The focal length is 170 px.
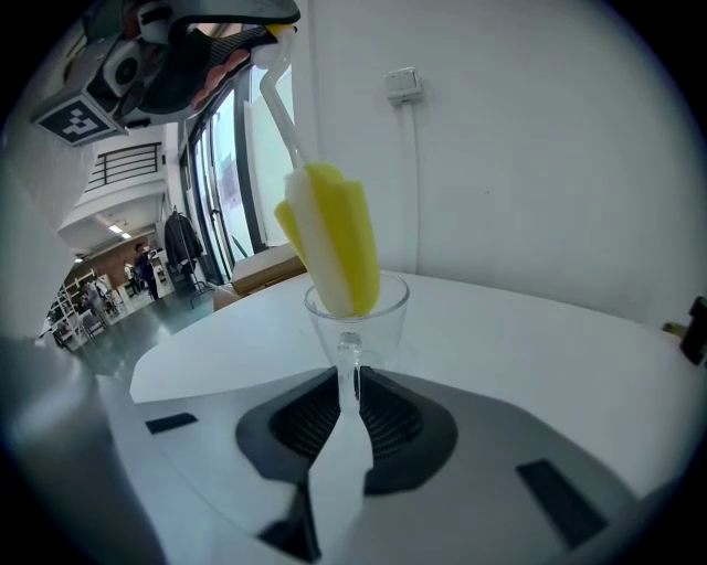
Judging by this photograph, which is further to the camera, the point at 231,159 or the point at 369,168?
the point at 231,159

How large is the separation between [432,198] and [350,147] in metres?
0.27

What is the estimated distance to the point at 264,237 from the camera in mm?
1265

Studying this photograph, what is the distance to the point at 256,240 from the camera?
127.2 cm

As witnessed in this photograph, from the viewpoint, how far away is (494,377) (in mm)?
130

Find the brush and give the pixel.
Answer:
(333,247)

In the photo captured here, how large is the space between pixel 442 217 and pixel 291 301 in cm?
40.0

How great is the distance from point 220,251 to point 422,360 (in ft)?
7.70

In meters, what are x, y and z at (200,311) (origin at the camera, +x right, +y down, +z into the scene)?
(-1.765, 0.304, 1.532)

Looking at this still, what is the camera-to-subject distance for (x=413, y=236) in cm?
41.1

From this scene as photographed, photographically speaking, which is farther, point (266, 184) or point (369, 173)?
point (266, 184)

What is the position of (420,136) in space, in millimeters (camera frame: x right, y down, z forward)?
(161, -354, 299)

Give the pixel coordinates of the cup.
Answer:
(356, 316)

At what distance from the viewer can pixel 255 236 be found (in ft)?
4.13

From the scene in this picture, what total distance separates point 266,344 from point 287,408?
7.46 inches

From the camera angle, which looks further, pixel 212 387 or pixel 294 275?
pixel 294 275

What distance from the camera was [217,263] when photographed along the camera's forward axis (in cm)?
179.3

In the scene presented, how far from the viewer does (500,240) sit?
0.990 ft

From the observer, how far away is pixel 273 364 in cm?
18.7
